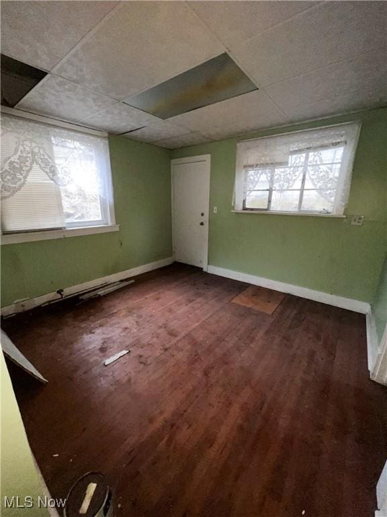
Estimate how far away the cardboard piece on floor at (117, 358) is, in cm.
182.2
